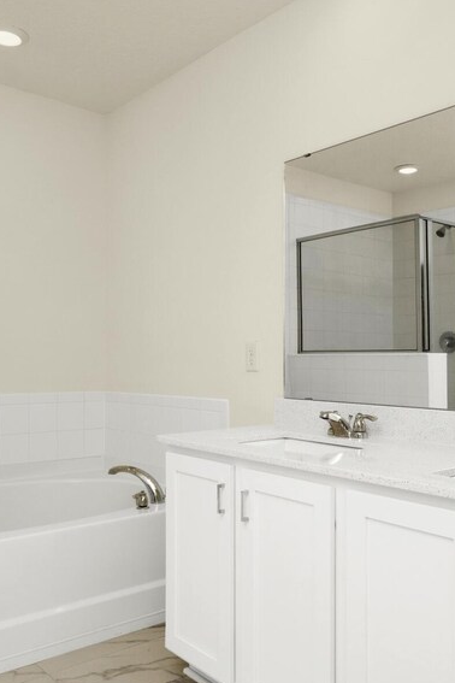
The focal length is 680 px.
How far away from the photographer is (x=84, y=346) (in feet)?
12.7

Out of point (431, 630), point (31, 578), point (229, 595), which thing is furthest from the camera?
point (31, 578)

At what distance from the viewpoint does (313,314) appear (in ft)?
8.30

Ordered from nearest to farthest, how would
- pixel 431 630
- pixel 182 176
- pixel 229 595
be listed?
pixel 431 630 < pixel 229 595 < pixel 182 176

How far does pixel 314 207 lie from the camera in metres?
2.53

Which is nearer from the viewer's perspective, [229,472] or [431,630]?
[431,630]

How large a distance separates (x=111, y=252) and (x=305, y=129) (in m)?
1.68

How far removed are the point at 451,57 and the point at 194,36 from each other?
134 cm

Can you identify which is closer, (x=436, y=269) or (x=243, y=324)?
(x=436, y=269)

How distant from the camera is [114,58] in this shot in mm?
3220

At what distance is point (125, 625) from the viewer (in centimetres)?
277

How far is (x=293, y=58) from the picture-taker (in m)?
2.64

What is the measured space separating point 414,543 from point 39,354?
268cm

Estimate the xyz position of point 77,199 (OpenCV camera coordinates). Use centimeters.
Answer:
(-84, -80, 387)

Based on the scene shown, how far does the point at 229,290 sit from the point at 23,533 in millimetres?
1264

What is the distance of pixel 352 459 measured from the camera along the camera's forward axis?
1796 millimetres

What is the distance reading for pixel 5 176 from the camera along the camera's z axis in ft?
11.8

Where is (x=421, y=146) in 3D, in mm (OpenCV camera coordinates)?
(623, -625, 2124)

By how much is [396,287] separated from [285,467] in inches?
30.0

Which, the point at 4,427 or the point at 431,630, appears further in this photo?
the point at 4,427

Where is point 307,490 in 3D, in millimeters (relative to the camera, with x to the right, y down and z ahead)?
(209, 385, 1757)

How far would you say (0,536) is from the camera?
2.54m

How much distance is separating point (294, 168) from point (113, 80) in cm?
137
